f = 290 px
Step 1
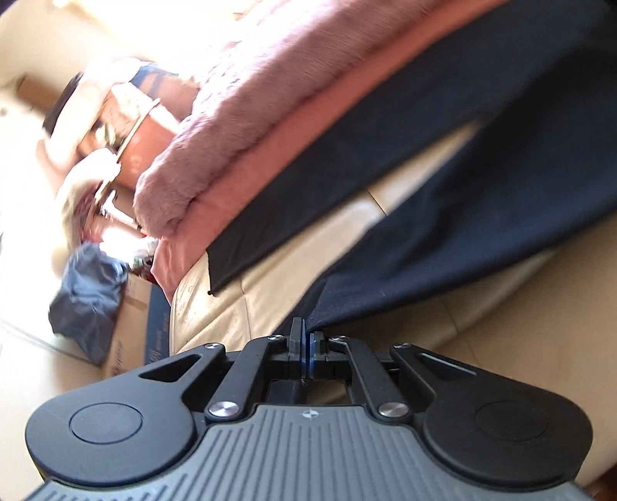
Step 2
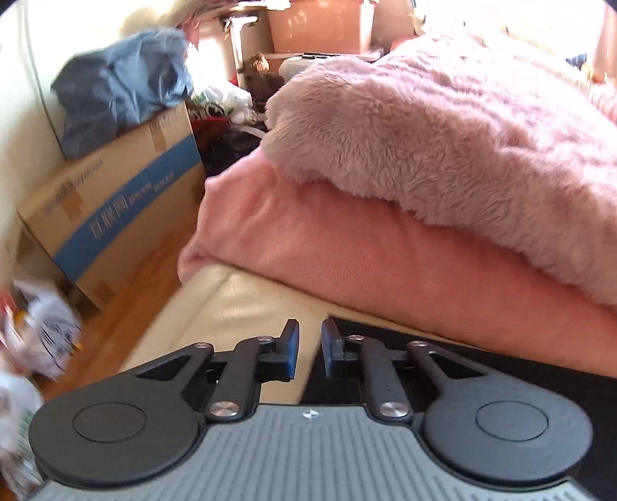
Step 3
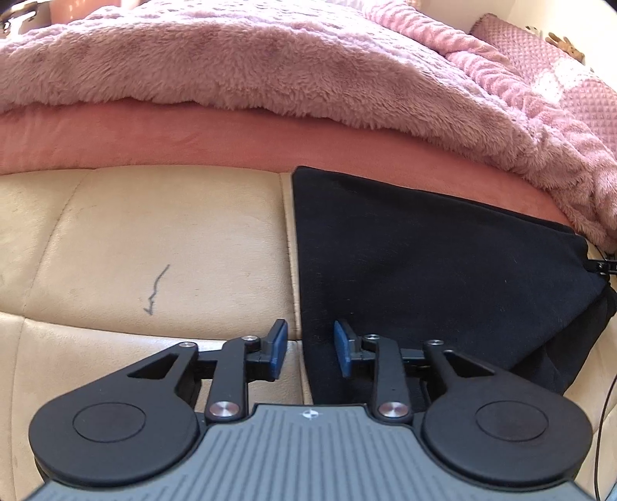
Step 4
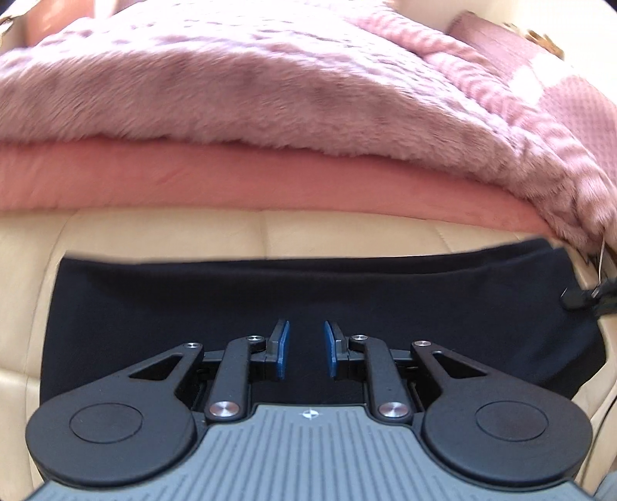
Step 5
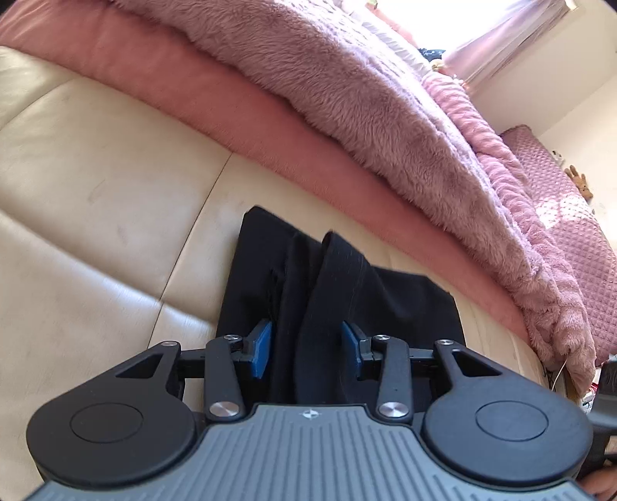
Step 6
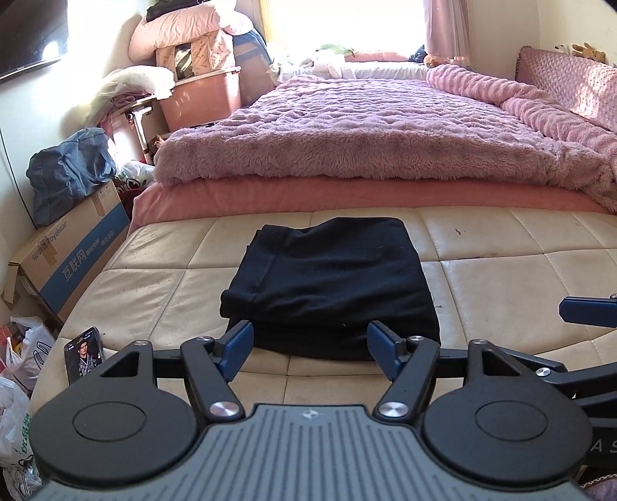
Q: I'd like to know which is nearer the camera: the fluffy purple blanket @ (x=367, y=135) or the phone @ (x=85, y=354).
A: phone
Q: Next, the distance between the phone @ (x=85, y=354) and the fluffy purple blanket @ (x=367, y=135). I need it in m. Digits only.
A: 0.607
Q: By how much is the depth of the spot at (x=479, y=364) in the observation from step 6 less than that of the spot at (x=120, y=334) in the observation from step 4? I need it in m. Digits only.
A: 0.073
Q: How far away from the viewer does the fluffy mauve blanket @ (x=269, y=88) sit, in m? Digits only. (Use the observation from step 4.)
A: 0.242
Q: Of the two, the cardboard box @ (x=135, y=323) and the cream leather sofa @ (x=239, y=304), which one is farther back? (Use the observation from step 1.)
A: cardboard box
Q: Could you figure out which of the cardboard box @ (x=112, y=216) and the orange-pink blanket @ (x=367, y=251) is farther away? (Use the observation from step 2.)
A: cardboard box
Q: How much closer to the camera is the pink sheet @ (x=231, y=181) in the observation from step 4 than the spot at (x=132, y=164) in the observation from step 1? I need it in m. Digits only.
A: 1.288
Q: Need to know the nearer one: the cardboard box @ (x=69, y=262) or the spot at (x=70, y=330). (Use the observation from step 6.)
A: spot at (x=70, y=330)
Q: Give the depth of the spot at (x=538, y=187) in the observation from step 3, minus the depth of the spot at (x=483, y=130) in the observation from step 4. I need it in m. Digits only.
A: 0.066
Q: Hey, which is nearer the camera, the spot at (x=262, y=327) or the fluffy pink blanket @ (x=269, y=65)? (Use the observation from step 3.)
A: spot at (x=262, y=327)
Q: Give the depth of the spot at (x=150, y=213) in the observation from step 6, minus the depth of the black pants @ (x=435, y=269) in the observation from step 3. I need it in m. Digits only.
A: 0.393
